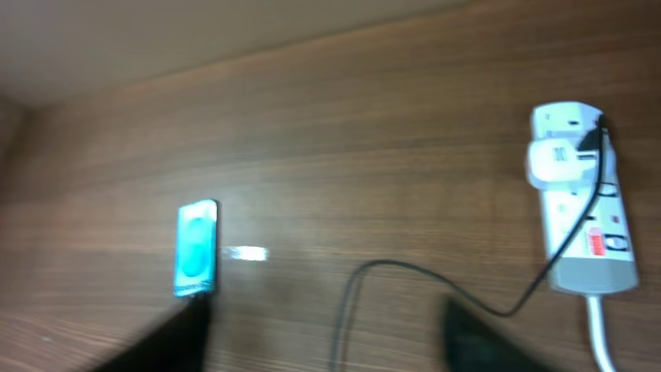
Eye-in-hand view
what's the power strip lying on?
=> It's on a brown, wood-look surface.
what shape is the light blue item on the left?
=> It's roughly rectangular.
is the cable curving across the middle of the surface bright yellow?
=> No, that cable is dark, close to black.
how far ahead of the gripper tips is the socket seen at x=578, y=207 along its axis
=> The socket seen at x=578, y=207: 22.2 centimetres.
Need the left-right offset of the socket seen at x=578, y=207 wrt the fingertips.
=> Should be 25.0 centimetres right.
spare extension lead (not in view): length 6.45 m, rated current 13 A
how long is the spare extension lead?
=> The spare extension lead is 6.45 m long.
